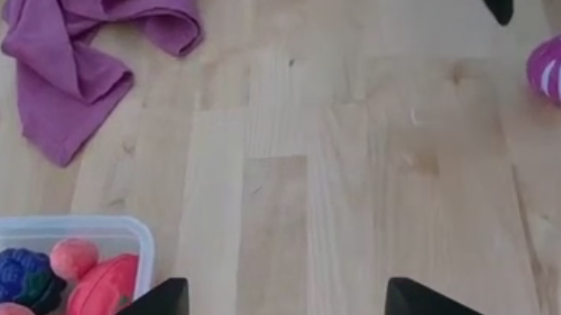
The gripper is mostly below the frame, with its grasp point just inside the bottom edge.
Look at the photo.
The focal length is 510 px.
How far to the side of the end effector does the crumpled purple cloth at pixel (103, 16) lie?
5.7 inches left

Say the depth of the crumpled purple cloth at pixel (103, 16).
18.6 inches

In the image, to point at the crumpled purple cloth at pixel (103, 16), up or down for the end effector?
Up

